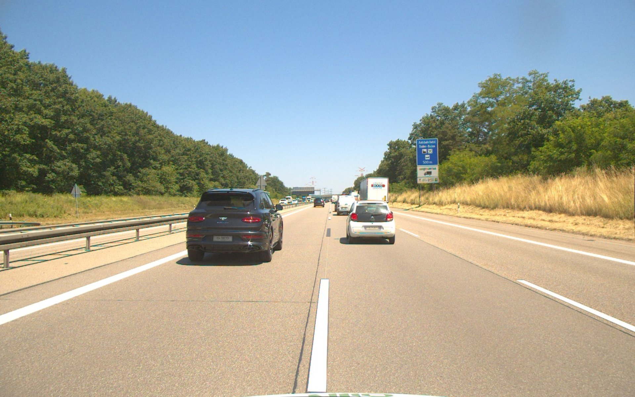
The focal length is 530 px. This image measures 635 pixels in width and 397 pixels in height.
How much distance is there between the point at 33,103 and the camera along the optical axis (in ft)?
226

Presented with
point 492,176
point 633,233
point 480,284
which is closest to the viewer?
point 480,284

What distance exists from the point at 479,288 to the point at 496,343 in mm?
3408

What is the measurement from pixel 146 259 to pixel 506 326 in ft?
31.7

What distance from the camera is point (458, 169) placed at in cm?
6847

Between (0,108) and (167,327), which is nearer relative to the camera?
(167,327)

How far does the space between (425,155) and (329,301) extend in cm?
6972

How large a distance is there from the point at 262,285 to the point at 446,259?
5631mm

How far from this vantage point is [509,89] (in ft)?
228

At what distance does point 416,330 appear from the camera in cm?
613

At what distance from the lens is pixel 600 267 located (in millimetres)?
11663

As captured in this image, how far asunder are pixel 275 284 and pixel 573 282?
212 inches

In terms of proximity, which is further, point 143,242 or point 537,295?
point 143,242

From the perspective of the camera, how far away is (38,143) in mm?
75780

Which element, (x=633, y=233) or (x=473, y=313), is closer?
(x=473, y=313)

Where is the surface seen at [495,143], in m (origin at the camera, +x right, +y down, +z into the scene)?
(21.50, -6.12, 66.22)

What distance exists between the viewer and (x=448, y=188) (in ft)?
215

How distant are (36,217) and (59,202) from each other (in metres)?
8.33

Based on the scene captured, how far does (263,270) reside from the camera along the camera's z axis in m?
11.2

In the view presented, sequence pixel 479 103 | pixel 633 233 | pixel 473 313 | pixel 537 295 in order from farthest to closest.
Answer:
pixel 479 103, pixel 633 233, pixel 537 295, pixel 473 313

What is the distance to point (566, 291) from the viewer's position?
8.55 meters

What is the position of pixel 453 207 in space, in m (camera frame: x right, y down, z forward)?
(13.11, 1.16, 53.46)

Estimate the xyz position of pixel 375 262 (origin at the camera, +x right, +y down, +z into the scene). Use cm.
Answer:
(124, 151, 1255)
